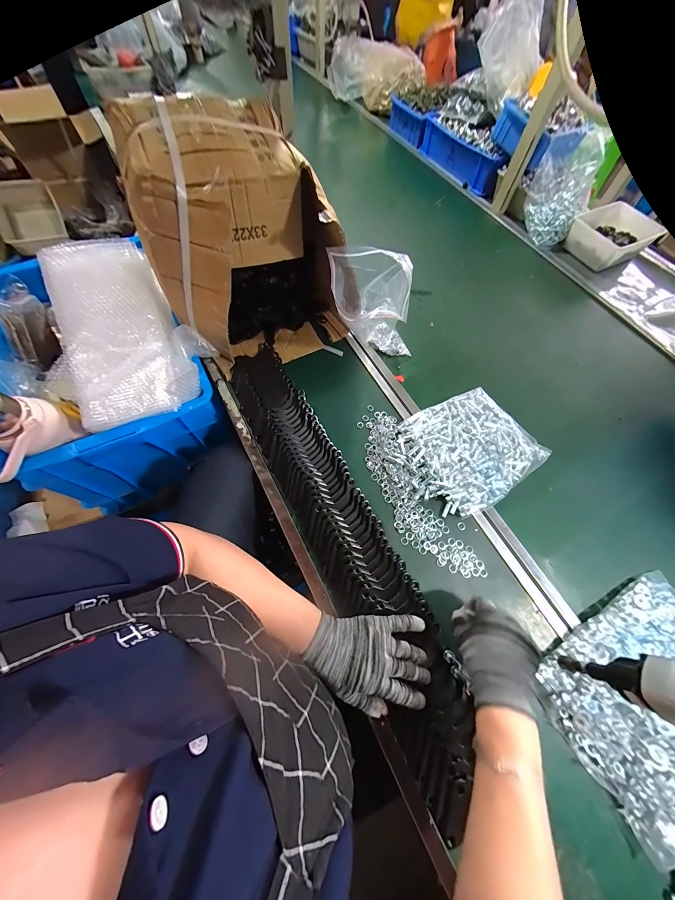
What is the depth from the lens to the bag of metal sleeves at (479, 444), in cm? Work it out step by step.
Edges: (418, 412), (504, 498)
True size across the view ≈ 21.9 cm
Size in the image = √((504 − 418)² + (498 − 412)²) = 122 px
Focal length ≈ 300 px
Distance from the camera = focal length × true size ÷ size in the image = 300 × 21.9 ÷ 122 = 53.9 cm
